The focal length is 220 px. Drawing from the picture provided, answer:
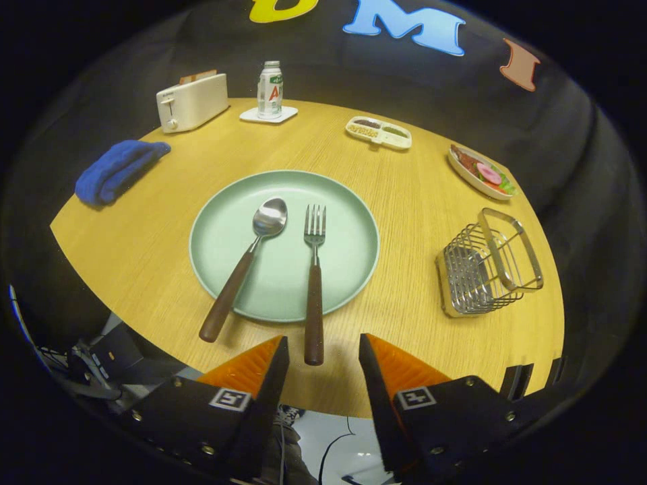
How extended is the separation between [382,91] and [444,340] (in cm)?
69.7

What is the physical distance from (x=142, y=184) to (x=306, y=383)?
18.57 inches

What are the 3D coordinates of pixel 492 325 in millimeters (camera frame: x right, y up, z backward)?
(200, -109, -186)

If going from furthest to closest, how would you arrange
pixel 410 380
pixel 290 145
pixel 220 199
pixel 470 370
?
pixel 290 145 > pixel 220 199 > pixel 470 370 > pixel 410 380

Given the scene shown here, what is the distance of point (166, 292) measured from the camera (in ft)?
0.697

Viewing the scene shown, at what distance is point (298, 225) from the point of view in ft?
0.836

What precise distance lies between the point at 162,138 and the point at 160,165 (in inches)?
7.52

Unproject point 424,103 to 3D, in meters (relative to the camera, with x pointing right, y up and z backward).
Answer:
(0.291, 0.467, -0.466)

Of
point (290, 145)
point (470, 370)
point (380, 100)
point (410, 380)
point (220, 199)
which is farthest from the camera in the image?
point (380, 100)

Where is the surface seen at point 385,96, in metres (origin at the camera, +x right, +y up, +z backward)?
(0.182, 0.499, -0.498)

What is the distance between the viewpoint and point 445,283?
0.212 metres

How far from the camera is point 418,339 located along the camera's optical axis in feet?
0.606

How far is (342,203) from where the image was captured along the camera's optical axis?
26.3 centimetres

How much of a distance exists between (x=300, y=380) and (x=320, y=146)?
399 mm

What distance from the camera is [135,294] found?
0.671 feet

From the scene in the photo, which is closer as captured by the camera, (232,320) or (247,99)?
(232,320)

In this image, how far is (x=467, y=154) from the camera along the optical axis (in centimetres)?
41.7

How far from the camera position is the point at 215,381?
75 mm

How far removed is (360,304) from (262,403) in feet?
0.511

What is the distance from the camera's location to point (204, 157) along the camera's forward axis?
35.6cm

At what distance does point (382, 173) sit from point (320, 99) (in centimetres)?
48.7

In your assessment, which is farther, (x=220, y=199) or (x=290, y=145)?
(x=290, y=145)
